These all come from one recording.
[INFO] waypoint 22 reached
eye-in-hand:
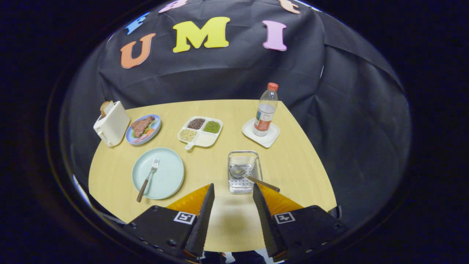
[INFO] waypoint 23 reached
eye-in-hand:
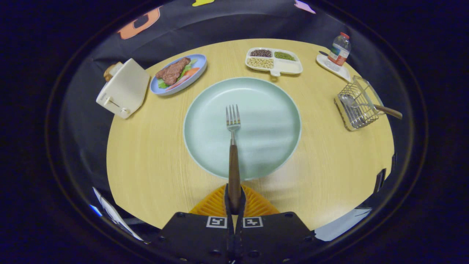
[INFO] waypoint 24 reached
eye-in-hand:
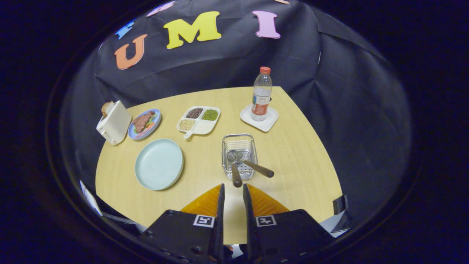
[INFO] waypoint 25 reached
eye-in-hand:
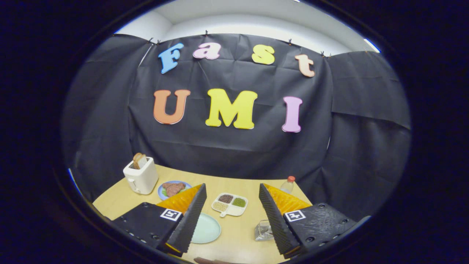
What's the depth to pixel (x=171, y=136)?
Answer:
Measured from the camera, pixel (x=171, y=136) is 79.8 centimetres away.
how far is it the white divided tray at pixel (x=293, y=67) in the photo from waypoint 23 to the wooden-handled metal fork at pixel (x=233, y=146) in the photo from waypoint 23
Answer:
The distance of the white divided tray at pixel (x=293, y=67) in the photo from waypoint 23 from the wooden-handled metal fork at pixel (x=233, y=146) in the photo from waypoint 23 is about 29.5 centimetres.
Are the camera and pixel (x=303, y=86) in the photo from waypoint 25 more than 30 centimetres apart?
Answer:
Yes
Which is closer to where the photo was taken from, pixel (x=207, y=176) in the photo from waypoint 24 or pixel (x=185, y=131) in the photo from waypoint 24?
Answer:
Of pixel (x=185, y=131) in the photo from waypoint 24 and pixel (x=207, y=176) in the photo from waypoint 24, the one nearer the lens is pixel (x=207, y=176) in the photo from waypoint 24.
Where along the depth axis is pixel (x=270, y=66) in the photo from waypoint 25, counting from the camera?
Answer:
The scene depth at pixel (x=270, y=66) in the photo from waypoint 25 is 79.2 centimetres.
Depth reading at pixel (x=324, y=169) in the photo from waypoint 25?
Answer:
Pixel (x=324, y=169) in the photo from waypoint 25 appears at a camera distance of 76.6 centimetres.
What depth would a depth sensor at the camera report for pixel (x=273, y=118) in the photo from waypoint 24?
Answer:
Relative to the camera, pixel (x=273, y=118) in the photo from waypoint 24 sits at a depth of 44.9 centimetres.
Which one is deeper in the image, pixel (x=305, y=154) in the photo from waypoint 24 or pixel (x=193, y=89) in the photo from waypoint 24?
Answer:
Given pixel (x=193, y=89) in the photo from waypoint 24 and pixel (x=305, y=154) in the photo from waypoint 24, the farther one from the lens is pixel (x=193, y=89) in the photo from waypoint 24.
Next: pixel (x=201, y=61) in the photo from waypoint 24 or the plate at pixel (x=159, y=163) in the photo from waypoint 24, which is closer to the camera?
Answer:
In the depth comparison of pixel (x=201, y=61) in the photo from waypoint 24 and the plate at pixel (x=159, y=163) in the photo from waypoint 24, the closer one is the plate at pixel (x=159, y=163) in the photo from waypoint 24.
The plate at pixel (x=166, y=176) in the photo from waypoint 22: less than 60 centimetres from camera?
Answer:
Yes
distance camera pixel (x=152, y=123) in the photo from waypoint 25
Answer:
From the lens, pixel (x=152, y=123) in the photo from waypoint 25 is about 75.2 centimetres away.
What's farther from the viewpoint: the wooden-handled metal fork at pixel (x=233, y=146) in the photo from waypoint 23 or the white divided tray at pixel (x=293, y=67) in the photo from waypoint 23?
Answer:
Seen from the camera, of the wooden-handled metal fork at pixel (x=233, y=146) in the photo from waypoint 23 and the white divided tray at pixel (x=293, y=67) in the photo from waypoint 23 the further one is the white divided tray.
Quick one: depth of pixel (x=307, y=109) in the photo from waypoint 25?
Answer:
The camera's distance to pixel (x=307, y=109) in the photo from waypoint 25 comes out to 82.1 centimetres.
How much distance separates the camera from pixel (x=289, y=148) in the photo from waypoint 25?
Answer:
The distance between the lens and pixel (x=289, y=148) in the photo from waypoint 25 is 86.0 centimetres.
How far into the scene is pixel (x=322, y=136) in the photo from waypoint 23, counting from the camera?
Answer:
The camera sees pixel (x=322, y=136) in the photo from waypoint 23 at a depth of 18.7 centimetres.
